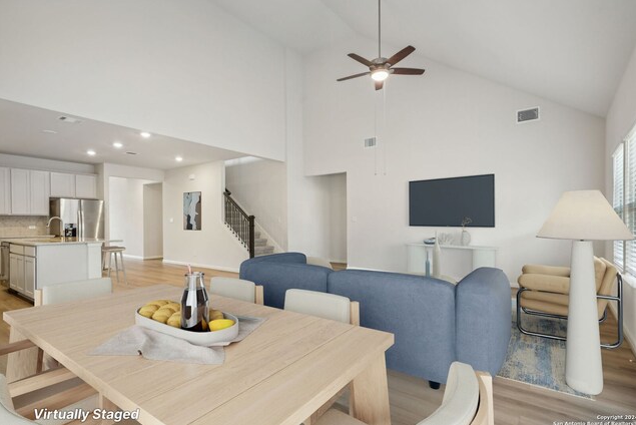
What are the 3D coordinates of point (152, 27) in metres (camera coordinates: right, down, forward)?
(-2.60, -2.91, 5.02)

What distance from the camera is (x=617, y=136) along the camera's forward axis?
3.62 meters

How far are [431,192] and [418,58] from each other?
271 cm

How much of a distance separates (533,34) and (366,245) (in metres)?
4.77

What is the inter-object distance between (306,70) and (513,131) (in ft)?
16.3

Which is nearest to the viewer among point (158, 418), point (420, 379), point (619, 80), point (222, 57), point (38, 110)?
point (158, 418)

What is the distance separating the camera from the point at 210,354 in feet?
3.49

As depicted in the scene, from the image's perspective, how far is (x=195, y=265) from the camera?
8299 millimetres

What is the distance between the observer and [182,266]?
8.35 m

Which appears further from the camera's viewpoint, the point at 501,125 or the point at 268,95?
the point at 268,95

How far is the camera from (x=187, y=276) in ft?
3.99

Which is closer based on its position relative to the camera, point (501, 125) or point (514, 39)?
point (514, 39)

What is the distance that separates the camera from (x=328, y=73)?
766cm

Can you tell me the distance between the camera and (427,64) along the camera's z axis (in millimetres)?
6299

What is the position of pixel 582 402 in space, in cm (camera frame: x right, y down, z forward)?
(170, 122, 203)

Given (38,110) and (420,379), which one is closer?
(420,379)

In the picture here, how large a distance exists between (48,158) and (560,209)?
30.8ft

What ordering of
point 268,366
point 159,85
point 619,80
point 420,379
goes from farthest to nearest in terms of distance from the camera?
point 159,85 > point 619,80 > point 420,379 > point 268,366

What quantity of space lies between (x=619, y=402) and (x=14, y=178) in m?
9.55

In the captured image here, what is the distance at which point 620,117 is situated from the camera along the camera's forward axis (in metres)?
3.41

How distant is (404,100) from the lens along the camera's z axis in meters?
6.58

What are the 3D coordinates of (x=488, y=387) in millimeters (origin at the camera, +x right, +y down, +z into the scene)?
(388, 399, 723)

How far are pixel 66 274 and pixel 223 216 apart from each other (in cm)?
349
